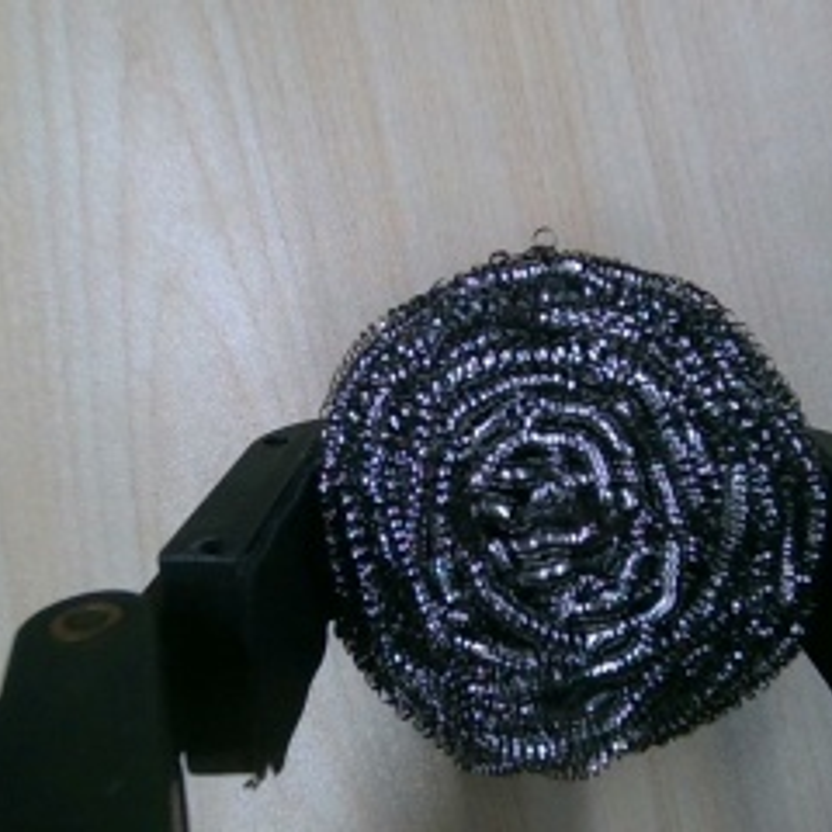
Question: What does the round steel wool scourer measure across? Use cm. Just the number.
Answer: 4.8

